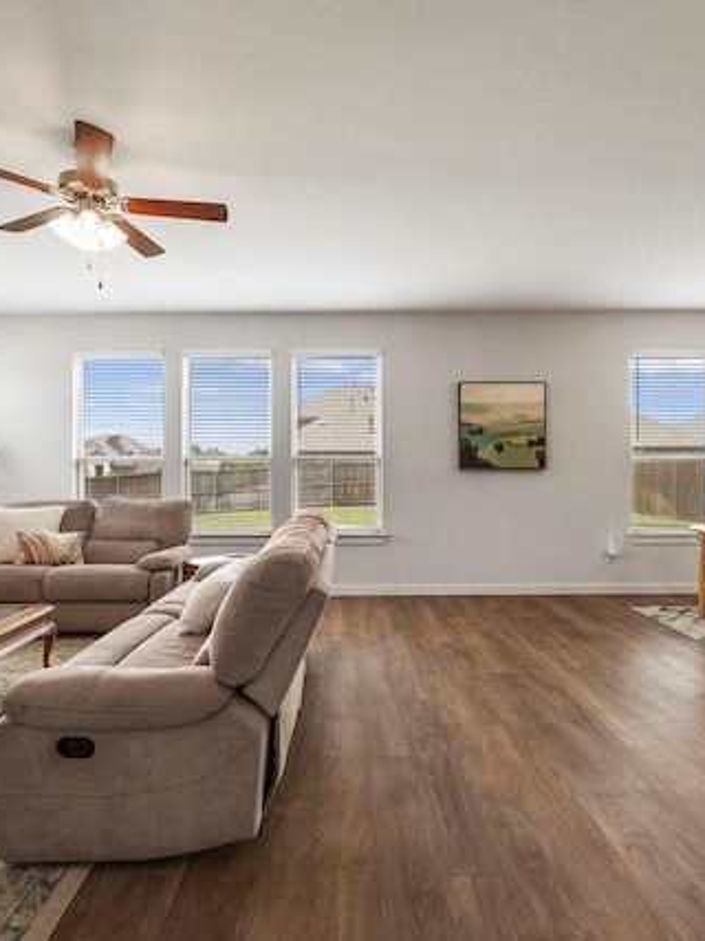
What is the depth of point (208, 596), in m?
2.72
